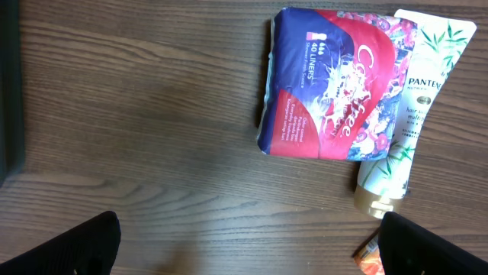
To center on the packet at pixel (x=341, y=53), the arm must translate right.
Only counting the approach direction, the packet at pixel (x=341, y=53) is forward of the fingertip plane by 14.8 cm.
